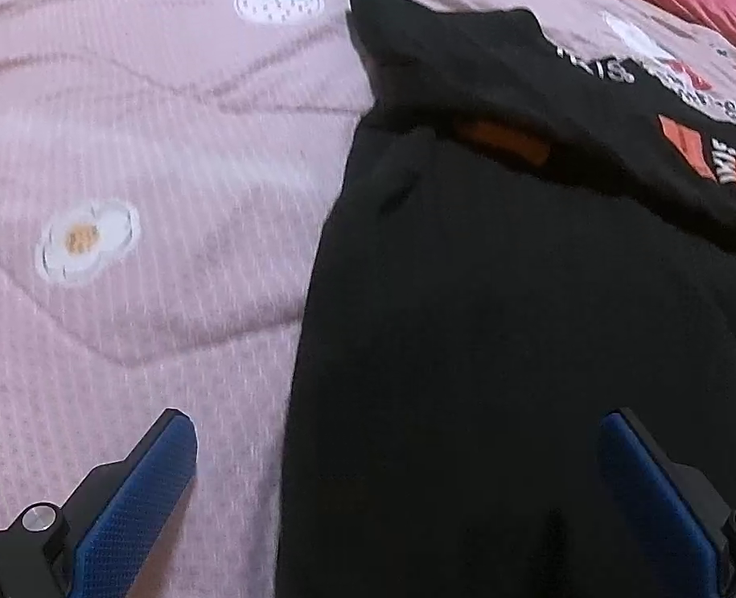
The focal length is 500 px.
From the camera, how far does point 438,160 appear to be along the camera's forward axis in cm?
20.2

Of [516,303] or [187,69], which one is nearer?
[516,303]

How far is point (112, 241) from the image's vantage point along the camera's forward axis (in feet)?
0.49

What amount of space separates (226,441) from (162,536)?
31mm

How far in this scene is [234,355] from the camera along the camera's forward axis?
139 mm

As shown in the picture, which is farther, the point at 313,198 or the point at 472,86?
the point at 472,86

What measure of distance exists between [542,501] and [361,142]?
16.2cm

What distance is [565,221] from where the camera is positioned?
19.4 cm

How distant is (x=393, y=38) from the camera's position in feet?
0.85

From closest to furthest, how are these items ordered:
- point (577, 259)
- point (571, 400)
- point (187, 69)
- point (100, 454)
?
point (100, 454), point (571, 400), point (577, 259), point (187, 69)

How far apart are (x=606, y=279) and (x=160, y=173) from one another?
174 millimetres

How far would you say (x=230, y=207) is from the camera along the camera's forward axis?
16.7cm

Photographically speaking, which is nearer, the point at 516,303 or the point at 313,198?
the point at 516,303

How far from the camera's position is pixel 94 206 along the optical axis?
0.510 feet

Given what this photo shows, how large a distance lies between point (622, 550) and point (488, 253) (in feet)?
0.35

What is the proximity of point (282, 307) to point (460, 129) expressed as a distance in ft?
0.42

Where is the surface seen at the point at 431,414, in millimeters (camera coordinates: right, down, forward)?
(17, 30, 128)

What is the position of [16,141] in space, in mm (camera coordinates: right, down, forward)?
(-158, -68, 172)

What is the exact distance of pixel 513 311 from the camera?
6.02 inches

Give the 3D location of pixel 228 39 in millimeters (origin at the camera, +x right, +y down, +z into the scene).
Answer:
(-82, -148, 250)

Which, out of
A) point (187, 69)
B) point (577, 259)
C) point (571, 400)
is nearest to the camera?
point (571, 400)

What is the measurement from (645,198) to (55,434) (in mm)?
281

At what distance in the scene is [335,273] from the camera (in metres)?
0.13
